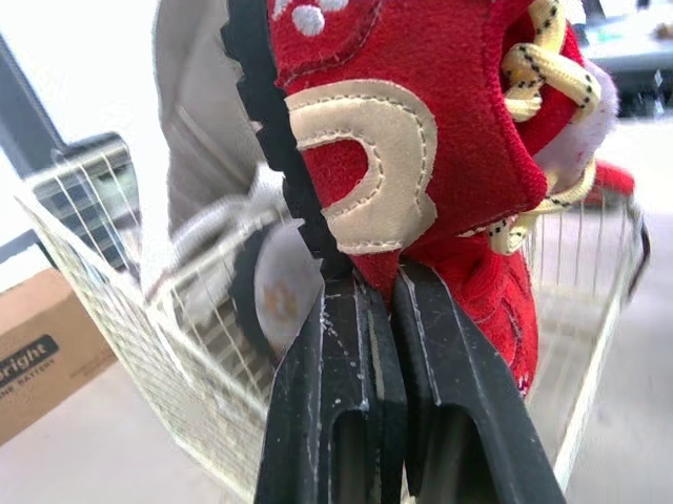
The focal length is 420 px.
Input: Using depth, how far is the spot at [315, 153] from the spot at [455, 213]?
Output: 2.7 cm
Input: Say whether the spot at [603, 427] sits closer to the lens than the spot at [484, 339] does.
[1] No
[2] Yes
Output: 1
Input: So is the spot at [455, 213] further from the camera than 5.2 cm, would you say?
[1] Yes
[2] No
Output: 1
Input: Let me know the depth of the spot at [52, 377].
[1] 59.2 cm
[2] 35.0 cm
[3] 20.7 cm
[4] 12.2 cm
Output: 2
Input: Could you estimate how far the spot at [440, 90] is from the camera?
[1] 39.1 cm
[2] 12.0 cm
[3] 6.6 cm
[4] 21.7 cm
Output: 3
